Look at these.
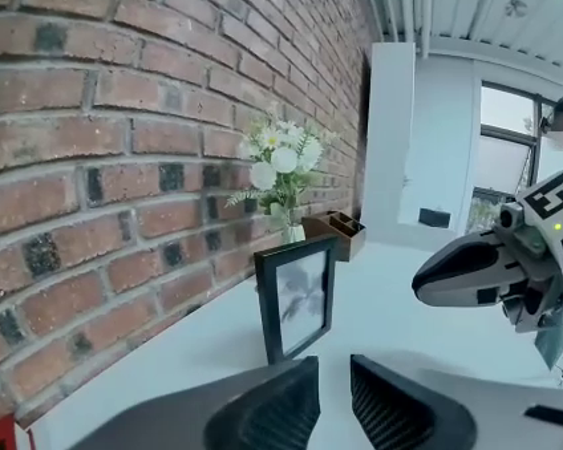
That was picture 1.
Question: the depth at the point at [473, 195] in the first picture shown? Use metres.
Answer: 1.790 m

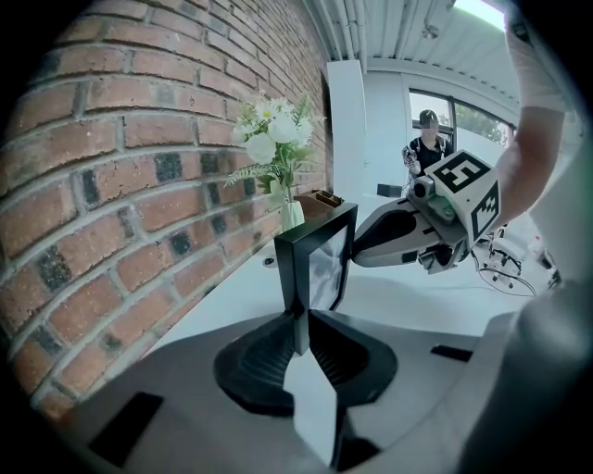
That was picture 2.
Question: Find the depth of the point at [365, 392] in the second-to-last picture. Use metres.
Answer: 0.071 m

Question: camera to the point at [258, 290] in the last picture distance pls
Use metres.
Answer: 0.244 m

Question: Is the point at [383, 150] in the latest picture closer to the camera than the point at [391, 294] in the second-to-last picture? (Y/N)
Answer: N

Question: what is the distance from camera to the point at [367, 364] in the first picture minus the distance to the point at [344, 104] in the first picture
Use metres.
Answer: -0.813 m

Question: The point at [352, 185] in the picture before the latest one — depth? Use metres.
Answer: 1.180 m

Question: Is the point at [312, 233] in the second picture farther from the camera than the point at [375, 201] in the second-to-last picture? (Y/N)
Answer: N

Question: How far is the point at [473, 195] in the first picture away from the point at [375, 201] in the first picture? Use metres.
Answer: 1.899 m

